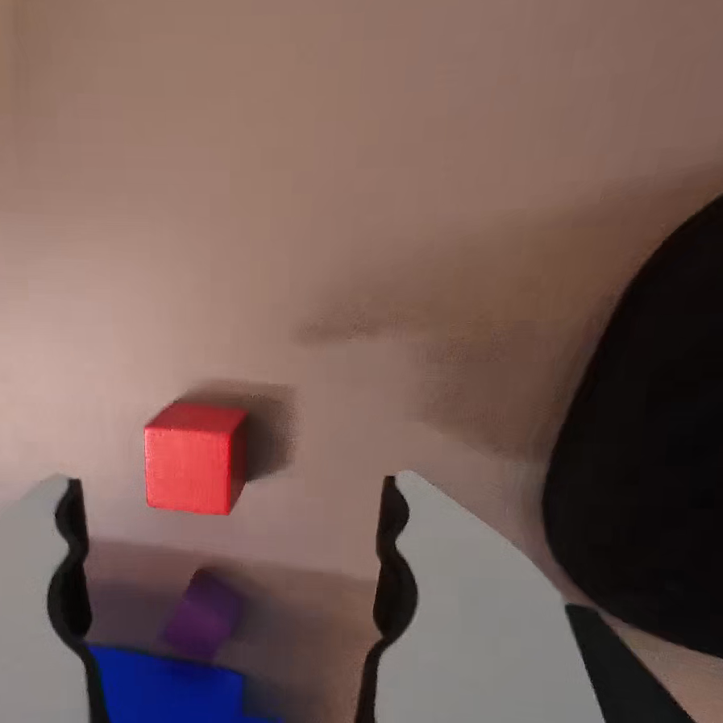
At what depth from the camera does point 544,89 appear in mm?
181

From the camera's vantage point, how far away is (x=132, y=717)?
0.584 feet

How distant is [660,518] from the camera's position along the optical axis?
182 millimetres

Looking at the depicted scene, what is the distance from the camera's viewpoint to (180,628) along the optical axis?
191mm

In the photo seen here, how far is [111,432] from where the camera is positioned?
0.201 metres

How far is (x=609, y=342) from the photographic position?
0.607ft

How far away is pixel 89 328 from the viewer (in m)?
0.194

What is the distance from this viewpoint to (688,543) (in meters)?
0.182

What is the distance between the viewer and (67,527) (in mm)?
101
